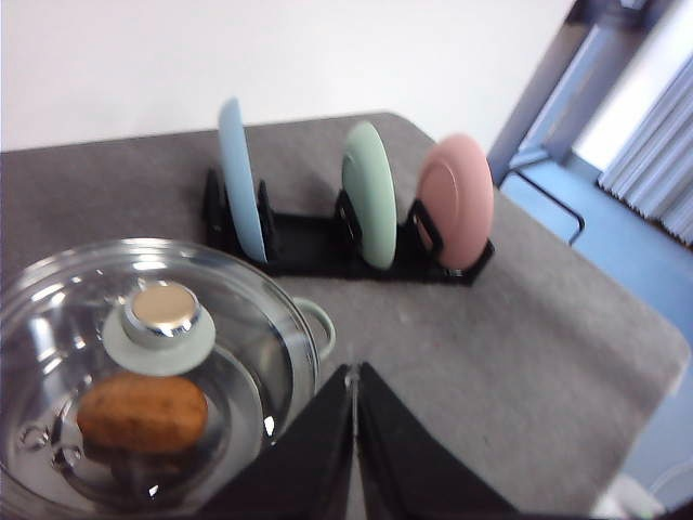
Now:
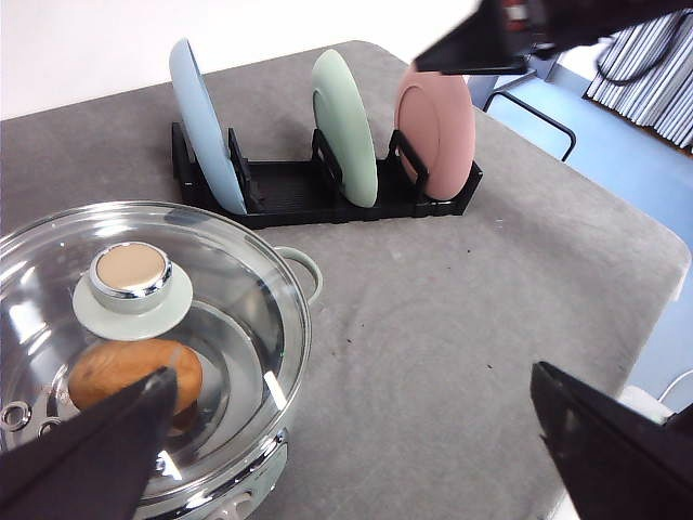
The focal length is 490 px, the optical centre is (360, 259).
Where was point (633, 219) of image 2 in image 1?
[637, 310]
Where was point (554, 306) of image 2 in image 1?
[554, 388]
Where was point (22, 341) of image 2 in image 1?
[38, 361]
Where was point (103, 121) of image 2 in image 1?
[142, 159]
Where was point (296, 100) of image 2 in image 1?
[325, 160]
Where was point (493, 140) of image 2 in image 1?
[506, 217]
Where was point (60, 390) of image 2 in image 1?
[67, 413]
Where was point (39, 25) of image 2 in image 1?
[98, 65]
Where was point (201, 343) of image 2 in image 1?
[209, 385]
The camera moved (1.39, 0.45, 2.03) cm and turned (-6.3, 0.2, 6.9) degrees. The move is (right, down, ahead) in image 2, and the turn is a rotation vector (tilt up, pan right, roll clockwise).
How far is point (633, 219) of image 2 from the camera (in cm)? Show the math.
In image 1: (637, 310)
Lens distortion: small
Without the rotation = (637, 310) rotated by (6.3, -0.2, -6.9) degrees = (635, 223)
Shift in y = 223 − 219 = 4 px, too small to triangulate
Depth by eye ≈ 87.6 cm
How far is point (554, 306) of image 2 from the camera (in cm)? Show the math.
In image 1: (554, 388)
Lens distortion: small
Without the rotation = (554, 388) rotated by (6.3, -0.2, -6.9) degrees = (559, 308)
Shift in x = 559 − 554 = 5 px, too small to triangulate
Depth by eye ≈ 66.9 cm
